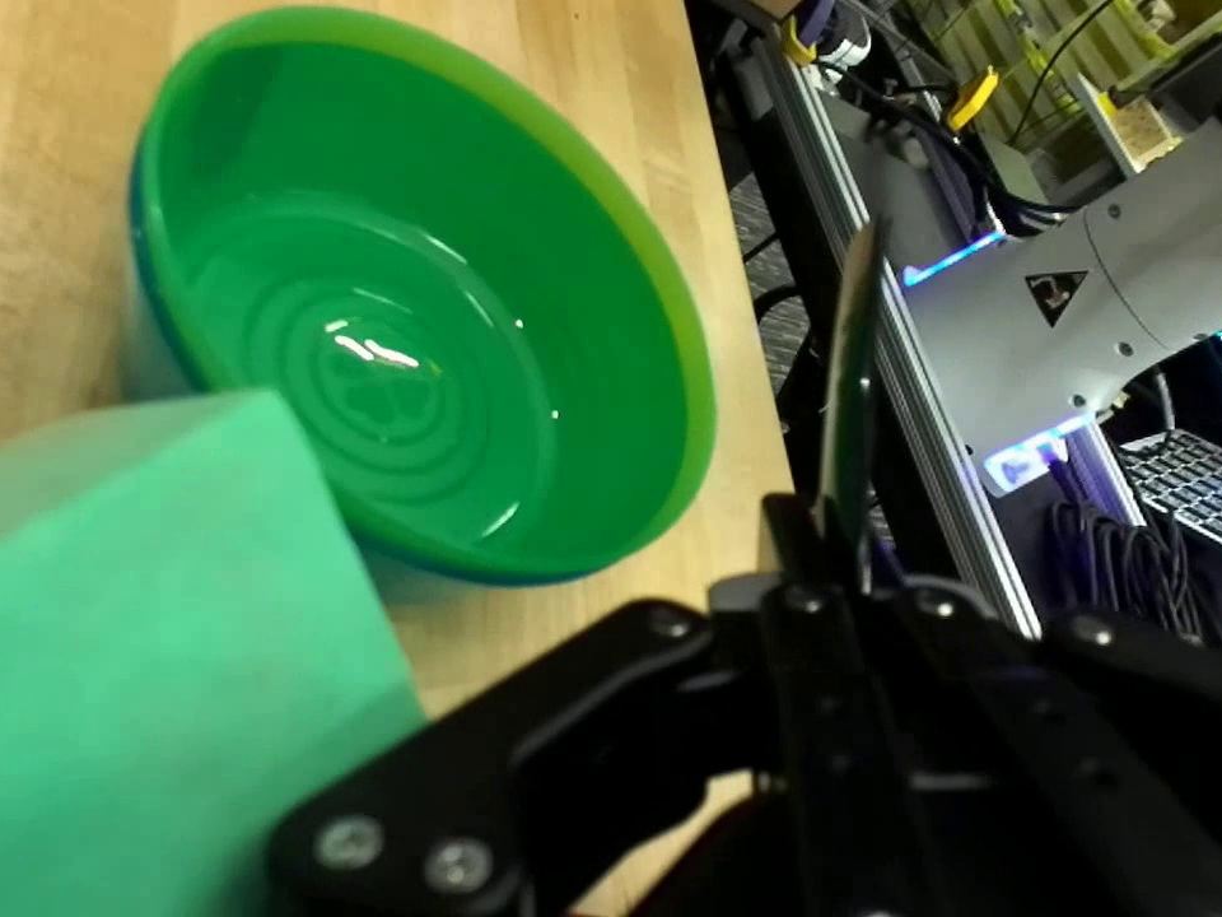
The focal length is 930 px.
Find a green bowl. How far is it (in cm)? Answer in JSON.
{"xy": [402, 259], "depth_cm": 22.7}
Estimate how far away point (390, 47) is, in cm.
19.5
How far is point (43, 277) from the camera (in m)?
0.187
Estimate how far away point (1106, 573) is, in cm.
64.8
